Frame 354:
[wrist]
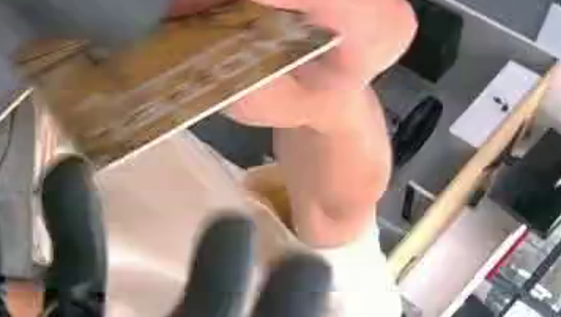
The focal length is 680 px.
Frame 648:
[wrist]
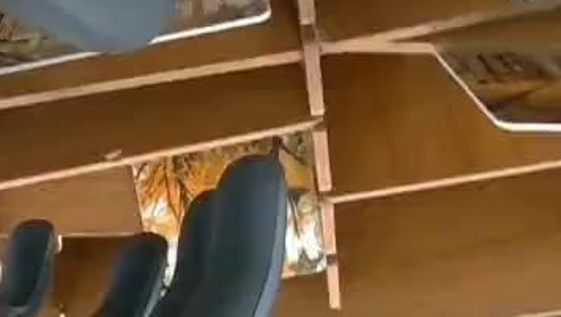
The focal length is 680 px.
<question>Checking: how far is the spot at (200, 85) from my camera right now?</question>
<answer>~0.19 m</answer>
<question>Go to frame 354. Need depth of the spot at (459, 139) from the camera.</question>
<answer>~2.87 m</answer>
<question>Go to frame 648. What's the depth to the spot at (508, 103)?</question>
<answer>~0.16 m</answer>
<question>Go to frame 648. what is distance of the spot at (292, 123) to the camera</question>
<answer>~0.18 m</answer>
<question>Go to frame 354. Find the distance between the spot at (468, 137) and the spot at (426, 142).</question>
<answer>~0.23 m</answer>
